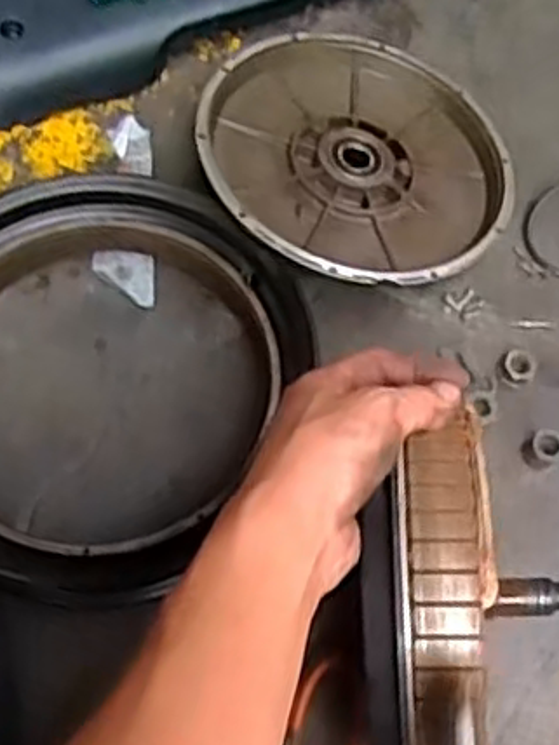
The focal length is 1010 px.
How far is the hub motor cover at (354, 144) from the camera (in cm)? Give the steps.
Edges: (200, 162), (511, 162)
Real size ≈ 21.6 cm
Apparent size = 511 − 200 = 311 px
Depth = focal length × real size ÷ apparent size = 1010 × 21.6 ÷ 311 = 70.1 cm
